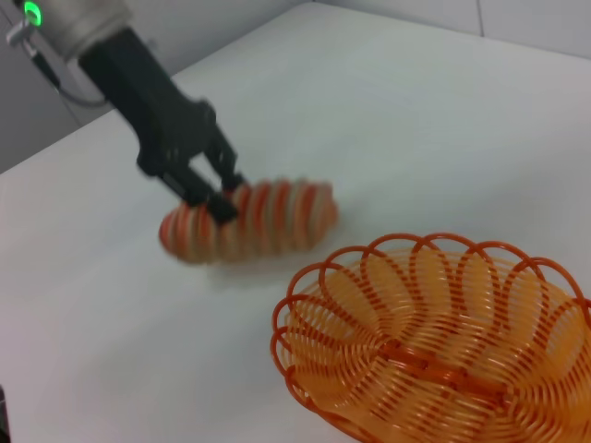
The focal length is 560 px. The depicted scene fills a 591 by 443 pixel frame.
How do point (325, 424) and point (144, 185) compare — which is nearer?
point (325, 424)

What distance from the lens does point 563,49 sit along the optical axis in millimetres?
648

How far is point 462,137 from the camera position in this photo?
0.610 m

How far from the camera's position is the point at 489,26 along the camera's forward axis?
0.725m

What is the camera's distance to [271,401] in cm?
44.3

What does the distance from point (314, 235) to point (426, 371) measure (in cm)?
16.9

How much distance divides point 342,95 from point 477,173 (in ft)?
0.893

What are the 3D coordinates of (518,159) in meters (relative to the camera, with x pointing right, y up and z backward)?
(0.213, 0.063, -0.553)

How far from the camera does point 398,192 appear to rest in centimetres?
57.6

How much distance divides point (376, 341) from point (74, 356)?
306mm

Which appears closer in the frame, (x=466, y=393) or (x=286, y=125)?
(x=466, y=393)

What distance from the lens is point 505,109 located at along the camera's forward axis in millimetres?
620

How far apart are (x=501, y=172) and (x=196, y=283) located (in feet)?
1.063

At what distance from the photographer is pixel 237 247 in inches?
20.93

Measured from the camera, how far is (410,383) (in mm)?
412

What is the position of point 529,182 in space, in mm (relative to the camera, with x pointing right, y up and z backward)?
(212, 38, -524)

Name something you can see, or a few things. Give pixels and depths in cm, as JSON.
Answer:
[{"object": "basket", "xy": [434, 342], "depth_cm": 42.5}, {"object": "loaf", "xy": [248, 221], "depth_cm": 51.7}]
